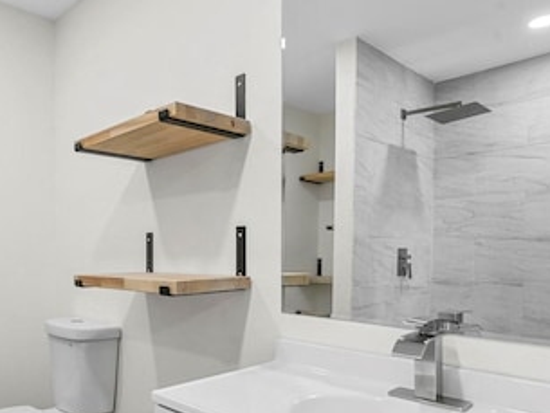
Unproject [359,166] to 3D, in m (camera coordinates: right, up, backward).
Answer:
(0.22, 0.10, -1.38)

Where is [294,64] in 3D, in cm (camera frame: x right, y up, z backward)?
(5, 41, -151)

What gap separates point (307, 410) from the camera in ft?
3.64

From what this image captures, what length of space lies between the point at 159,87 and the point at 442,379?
1.47m

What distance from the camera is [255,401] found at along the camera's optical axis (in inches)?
41.7

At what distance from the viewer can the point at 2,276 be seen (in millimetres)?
2286

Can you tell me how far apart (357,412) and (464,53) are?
88cm

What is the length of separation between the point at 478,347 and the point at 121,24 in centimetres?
191

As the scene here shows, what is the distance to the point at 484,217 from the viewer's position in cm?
119

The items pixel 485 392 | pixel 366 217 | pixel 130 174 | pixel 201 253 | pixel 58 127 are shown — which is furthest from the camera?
pixel 58 127

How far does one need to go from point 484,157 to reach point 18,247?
216cm

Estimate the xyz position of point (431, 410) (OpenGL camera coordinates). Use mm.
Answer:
(333, -443, -1065)

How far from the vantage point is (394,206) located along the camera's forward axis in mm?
1321

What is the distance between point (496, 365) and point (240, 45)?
1.20m

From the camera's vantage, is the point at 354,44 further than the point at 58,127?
No

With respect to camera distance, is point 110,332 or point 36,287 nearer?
point 110,332

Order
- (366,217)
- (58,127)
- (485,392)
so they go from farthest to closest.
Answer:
(58,127) > (366,217) > (485,392)

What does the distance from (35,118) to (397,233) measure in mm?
2058

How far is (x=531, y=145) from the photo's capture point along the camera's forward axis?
114cm

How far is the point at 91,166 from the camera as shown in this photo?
229cm

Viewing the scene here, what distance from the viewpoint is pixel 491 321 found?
1146 millimetres

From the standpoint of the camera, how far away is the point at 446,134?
49.3 inches

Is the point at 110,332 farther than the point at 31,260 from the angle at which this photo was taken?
No
